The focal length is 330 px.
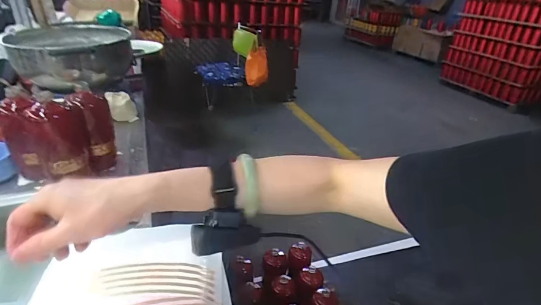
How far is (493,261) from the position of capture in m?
0.235

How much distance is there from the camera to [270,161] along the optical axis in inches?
15.13

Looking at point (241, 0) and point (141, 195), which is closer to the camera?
point (141, 195)

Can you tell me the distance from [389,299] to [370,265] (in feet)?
0.560

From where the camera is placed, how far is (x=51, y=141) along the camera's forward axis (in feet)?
2.222

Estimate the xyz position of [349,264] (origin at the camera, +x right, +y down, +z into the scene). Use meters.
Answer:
(0.328, 0.462, 1.337)

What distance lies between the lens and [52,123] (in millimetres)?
661

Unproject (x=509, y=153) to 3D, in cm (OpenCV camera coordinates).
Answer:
(18.3, 0.1, 24.4)

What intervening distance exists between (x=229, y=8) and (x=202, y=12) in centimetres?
22.1

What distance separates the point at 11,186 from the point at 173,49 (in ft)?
6.898

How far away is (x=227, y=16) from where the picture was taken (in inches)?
102.77

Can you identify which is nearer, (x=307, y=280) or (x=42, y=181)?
(x=42, y=181)

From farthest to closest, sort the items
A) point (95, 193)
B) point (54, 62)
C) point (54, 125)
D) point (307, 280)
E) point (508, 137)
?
point (307, 280) → point (54, 62) → point (54, 125) → point (95, 193) → point (508, 137)

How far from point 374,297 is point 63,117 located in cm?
110.7

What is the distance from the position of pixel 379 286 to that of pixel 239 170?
3.526ft

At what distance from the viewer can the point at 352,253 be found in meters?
1.389

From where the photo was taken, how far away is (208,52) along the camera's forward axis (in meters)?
2.780

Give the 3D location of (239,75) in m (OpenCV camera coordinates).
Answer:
(-0.222, -0.559, 2.462)

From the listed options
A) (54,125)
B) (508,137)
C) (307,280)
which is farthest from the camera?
(307,280)

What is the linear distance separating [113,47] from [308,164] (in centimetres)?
83.5

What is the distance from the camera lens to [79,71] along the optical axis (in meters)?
0.939

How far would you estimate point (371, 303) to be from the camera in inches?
45.75

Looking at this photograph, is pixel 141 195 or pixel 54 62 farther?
pixel 54 62
